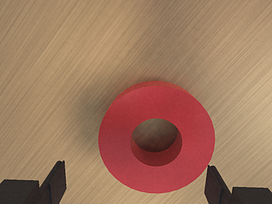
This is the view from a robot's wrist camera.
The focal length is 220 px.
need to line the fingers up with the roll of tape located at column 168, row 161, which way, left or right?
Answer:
Right
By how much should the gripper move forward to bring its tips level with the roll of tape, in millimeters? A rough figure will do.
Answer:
29 mm
